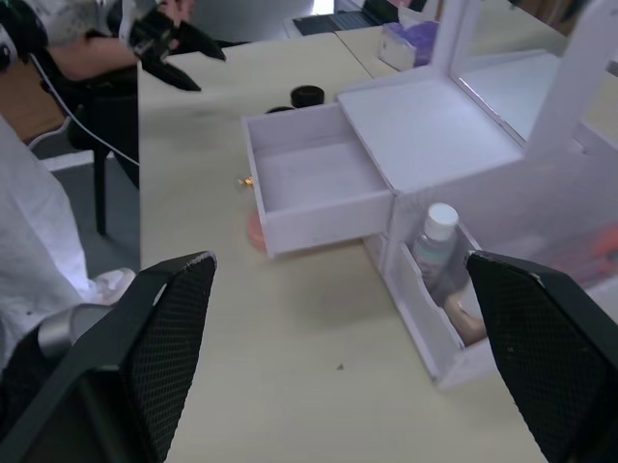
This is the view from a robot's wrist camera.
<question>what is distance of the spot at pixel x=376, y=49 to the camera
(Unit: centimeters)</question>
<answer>72.2 cm</answer>
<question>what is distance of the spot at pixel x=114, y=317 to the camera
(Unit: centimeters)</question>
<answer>6.4 cm</answer>
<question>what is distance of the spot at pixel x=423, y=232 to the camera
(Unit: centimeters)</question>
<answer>30.5 cm</answer>
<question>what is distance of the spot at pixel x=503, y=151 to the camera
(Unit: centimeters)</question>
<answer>31.4 cm</answer>
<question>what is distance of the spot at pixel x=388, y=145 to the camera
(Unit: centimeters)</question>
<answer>33.1 cm</answer>
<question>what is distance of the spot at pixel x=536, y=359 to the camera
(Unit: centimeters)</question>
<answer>7.3 cm</answer>
